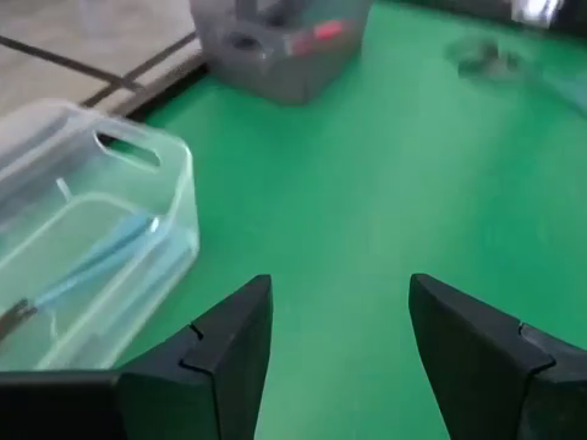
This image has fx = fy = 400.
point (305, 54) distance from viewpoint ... 0.38m
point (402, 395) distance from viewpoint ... 0.23m
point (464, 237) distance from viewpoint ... 0.30m
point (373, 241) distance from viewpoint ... 0.30m
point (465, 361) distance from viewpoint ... 0.08m
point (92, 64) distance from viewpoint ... 2.10m
